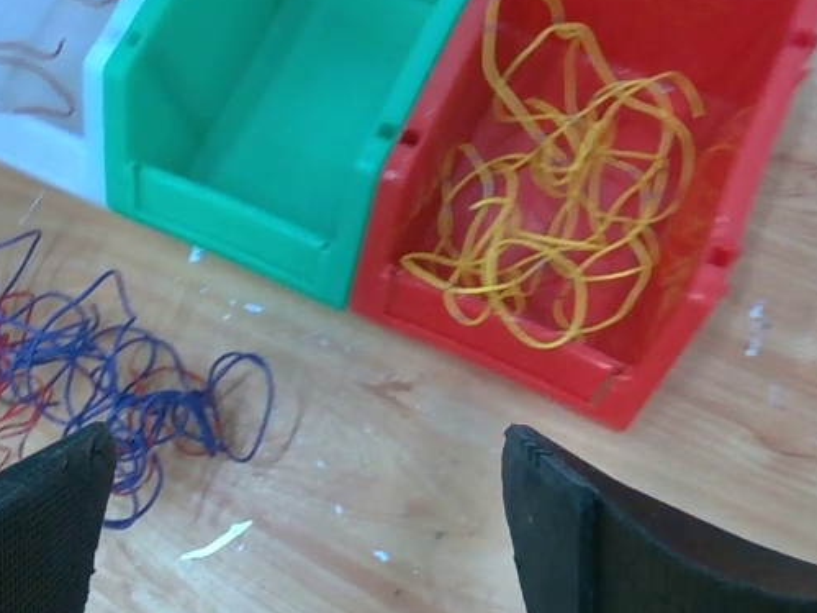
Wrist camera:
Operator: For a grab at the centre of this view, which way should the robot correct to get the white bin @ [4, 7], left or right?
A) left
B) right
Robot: A)
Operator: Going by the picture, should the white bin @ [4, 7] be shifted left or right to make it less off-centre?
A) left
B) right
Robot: B)
